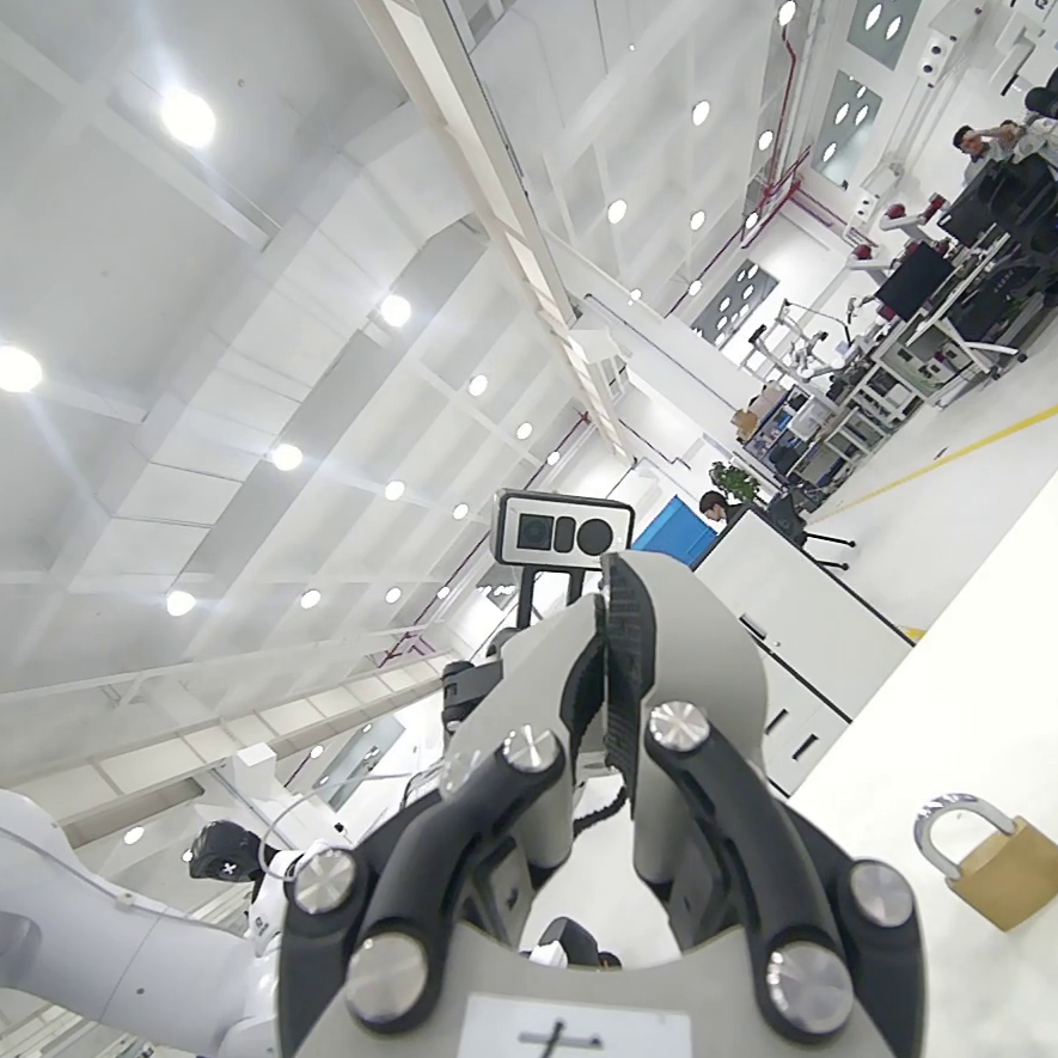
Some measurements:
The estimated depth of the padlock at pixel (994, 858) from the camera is 234mm.
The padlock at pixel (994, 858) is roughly 45mm across.
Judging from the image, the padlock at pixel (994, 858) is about 64mm long.
